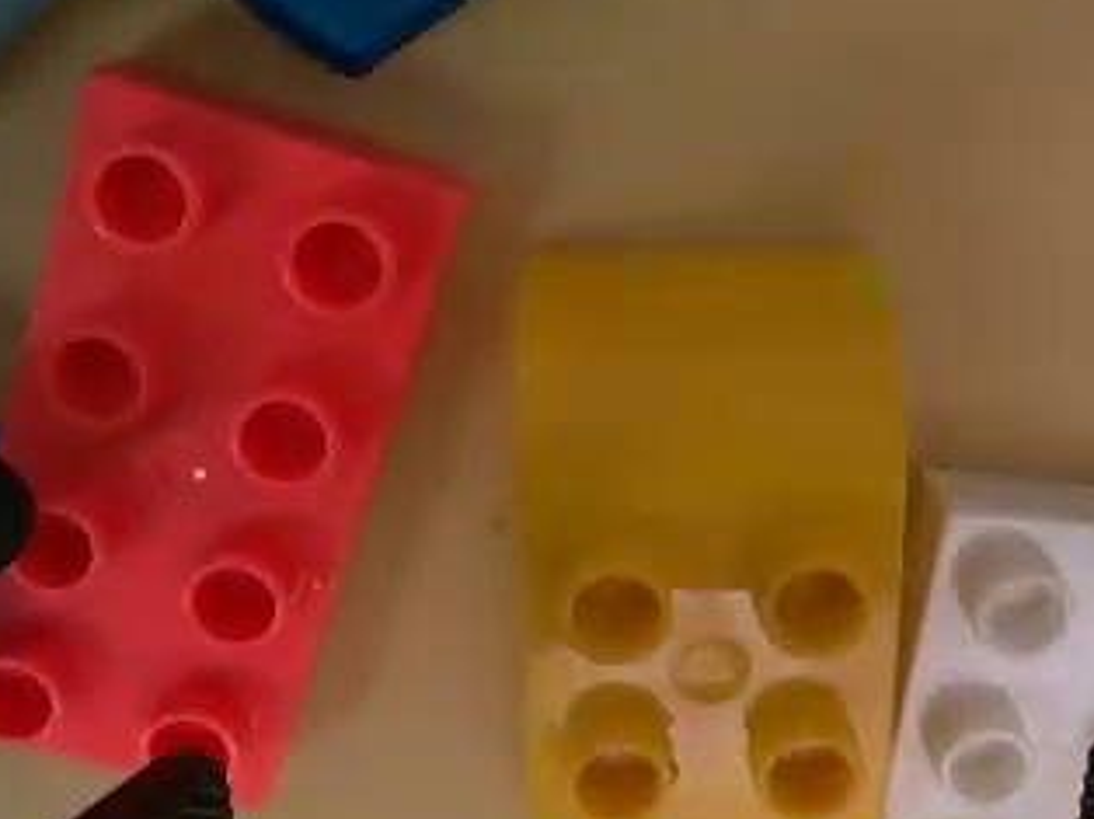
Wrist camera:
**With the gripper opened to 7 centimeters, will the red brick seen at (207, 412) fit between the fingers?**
yes

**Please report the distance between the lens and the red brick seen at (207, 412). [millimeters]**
118 millimeters

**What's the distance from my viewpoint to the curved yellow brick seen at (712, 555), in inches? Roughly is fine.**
4 inches

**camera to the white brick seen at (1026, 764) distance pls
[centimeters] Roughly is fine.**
13 centimeters

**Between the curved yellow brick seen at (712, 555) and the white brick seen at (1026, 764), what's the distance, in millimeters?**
41 millimeters

